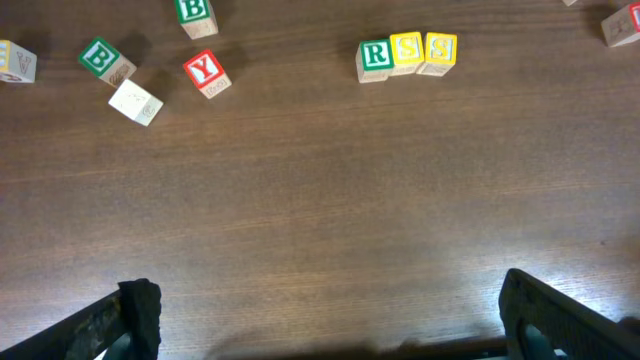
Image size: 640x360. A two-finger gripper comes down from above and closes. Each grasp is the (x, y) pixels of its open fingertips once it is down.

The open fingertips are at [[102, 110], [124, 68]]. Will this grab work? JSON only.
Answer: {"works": false, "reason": "misses"}

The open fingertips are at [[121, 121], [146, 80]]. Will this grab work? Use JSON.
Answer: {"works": true}

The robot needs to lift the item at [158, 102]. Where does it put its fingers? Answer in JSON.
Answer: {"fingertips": [[143, 72], [145, 139]]}

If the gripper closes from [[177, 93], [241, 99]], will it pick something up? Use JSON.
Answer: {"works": false, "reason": "slips"}

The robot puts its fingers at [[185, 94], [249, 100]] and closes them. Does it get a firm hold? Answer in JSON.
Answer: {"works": false, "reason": "slips"}

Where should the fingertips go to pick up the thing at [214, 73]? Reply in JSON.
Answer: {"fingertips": [[190, 92], [232, 64]]}

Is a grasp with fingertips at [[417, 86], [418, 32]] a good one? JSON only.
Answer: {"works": true}

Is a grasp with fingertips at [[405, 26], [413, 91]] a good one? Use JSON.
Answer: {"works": true}

